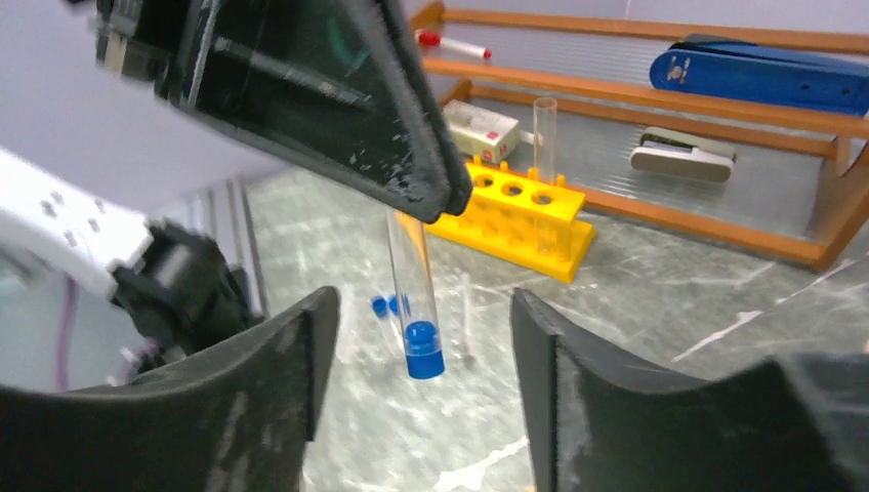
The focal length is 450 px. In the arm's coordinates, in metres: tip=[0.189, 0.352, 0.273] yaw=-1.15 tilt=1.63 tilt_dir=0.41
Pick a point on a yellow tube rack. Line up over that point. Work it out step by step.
Yellow tube rack: pixel (516, 224)
Going straight down, the gripper lands: below the picture
Error right in the picture ≈ 0.052 m
Error up in the picture ≈ 0.243 m
Picture right, in the arm's axes = (cos(yaw), sin(yaw)) = (cos(-1.15), sin(-1.15)) = (0.408, -0.913)
Picture up, in the arm's axes = (-sin(yaw), cos(yaw)) = (0.913, 0.408)
Move = error right * picture right + error up * picture up = 0.052 * (0.408, -0.913) + 0.243 * (0.913, 0.408) = (0.243, 0.052) m
Goal = tip + move = (0.189, 0.352) + (0.243, 0.052) = (0.432, 0.404) m
Length of the move = sqrt(0.243^2 + 0.052^2) = 0.249 m
Already lined up (within 0.02 m)? 0.249 >= 0.02, so no
